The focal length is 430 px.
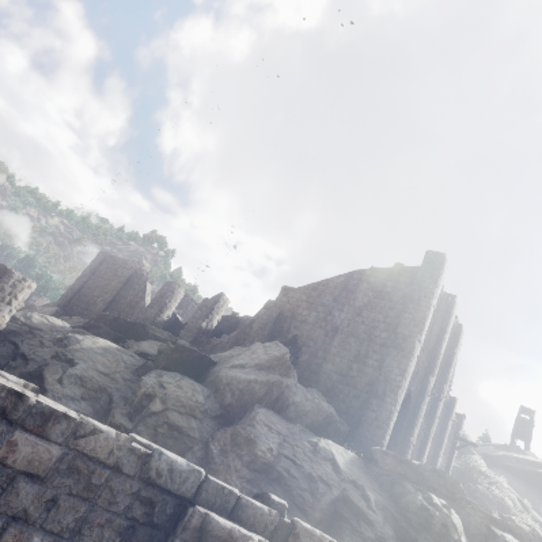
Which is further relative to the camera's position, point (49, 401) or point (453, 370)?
point (453, 370)

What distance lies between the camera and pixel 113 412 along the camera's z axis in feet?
60.6

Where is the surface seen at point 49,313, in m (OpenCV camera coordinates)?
(-14.47, 2.76, 32.22)

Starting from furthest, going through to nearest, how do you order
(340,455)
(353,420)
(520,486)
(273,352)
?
(520,486) → (353,420) → (273,352) → (340,455)

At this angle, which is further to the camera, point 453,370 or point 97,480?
point 453,370

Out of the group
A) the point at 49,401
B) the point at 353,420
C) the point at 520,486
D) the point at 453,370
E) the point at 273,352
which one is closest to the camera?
the point at 49,401

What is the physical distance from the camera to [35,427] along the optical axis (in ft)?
19.9

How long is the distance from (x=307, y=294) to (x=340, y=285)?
2.34 meters

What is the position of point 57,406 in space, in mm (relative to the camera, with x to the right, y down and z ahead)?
(-2742, 1785, 6458)

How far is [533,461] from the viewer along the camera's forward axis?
69350mm

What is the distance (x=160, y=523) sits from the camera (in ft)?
20.8

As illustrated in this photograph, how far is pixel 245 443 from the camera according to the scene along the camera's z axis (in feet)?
55.2

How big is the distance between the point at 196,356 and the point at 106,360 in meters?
4.43

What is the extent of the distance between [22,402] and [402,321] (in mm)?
22088

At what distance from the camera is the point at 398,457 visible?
61.4ft

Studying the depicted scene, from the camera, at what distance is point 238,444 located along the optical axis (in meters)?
17.0

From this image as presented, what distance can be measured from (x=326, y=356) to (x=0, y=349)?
1656cm

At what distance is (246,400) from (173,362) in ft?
14.9

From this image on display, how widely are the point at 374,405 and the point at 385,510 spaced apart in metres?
7.06

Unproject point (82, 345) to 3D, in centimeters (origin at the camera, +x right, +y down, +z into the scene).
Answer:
(-917, 370, 2393)

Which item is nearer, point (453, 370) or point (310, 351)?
point (310, 351)

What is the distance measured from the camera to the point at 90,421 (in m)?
6.28

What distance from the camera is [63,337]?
80.8 ft
